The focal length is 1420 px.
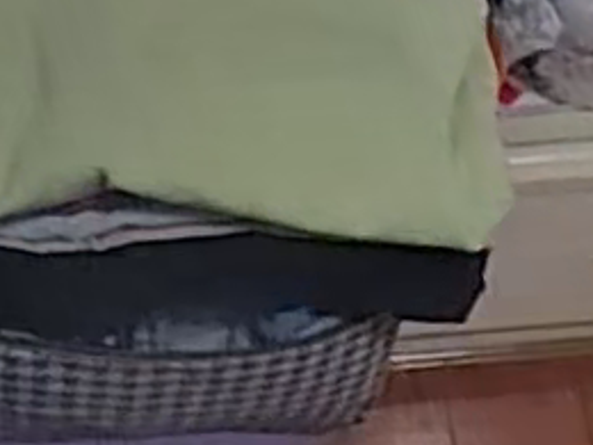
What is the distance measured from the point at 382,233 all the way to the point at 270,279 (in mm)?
85

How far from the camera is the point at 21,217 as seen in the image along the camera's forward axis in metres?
0.90

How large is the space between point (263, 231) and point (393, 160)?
0.307 feet

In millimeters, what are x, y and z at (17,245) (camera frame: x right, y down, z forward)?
(-181, 15, 917)

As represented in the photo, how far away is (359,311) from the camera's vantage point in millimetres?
965

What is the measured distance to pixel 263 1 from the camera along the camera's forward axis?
0.94m

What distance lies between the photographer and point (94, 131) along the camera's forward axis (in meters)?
0.88

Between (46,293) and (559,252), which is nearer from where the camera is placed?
(46,293)

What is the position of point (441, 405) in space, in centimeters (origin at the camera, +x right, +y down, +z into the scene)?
(15.7, 19.8, 155.0)

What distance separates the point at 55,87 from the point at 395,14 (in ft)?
0.77

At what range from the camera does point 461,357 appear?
1.58m

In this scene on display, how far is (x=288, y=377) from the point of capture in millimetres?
1013

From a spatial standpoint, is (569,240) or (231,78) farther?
(569,240)

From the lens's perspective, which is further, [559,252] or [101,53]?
[559,252]

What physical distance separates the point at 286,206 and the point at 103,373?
0.647ft

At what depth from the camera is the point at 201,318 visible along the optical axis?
98.3 cm

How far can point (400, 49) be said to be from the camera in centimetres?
93.8

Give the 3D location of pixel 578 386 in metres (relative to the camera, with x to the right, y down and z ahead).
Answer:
(0.306, 0.178, 1.554)

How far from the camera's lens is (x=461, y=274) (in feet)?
3.04

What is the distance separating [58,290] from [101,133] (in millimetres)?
125

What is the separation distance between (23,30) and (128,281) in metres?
0.18
